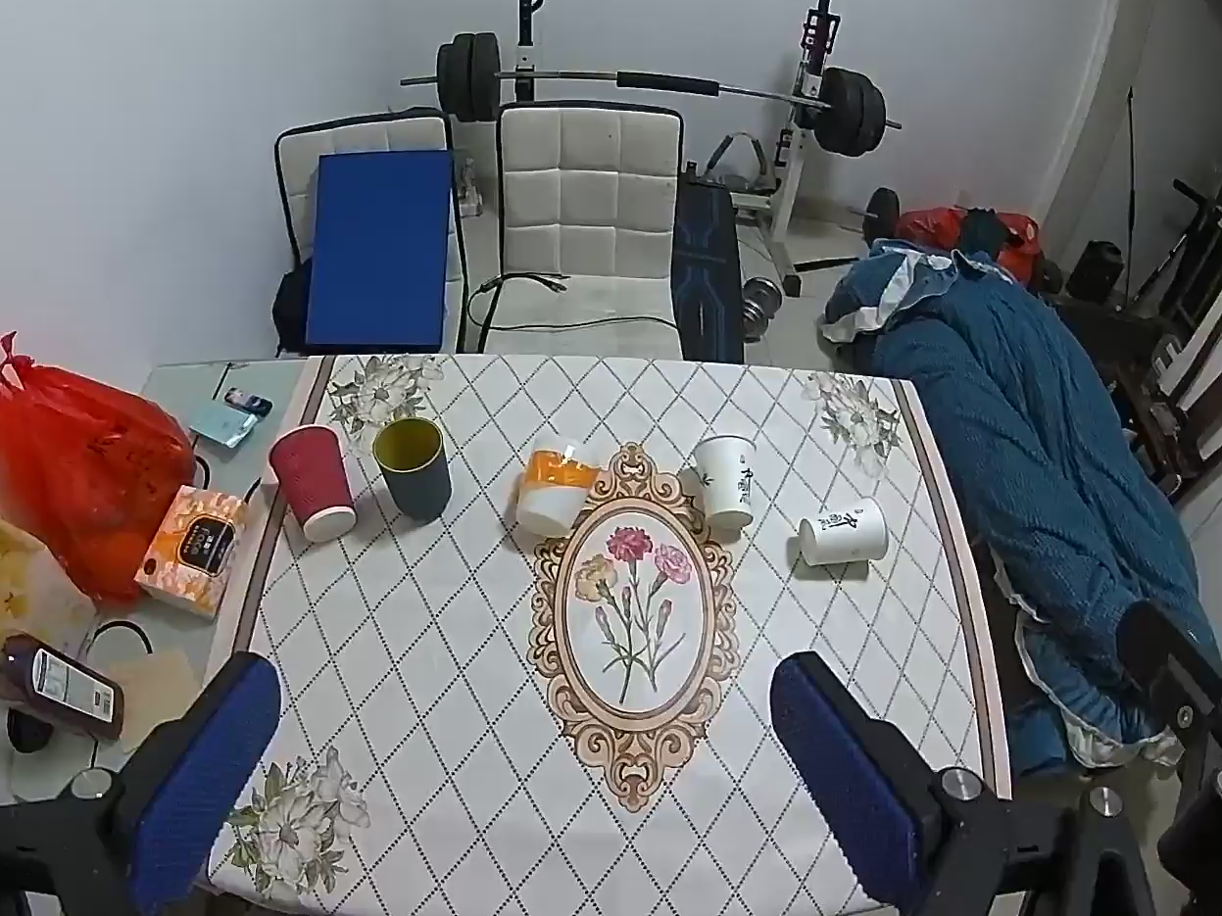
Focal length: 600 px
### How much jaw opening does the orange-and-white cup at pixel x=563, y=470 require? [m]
0.071

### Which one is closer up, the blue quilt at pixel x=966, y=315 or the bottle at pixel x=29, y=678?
bottle

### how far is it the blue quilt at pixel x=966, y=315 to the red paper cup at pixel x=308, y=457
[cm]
180.6

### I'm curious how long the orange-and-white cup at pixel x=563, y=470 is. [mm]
106

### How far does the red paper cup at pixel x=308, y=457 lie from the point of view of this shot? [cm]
64.0

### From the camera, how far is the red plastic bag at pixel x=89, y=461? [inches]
21.9

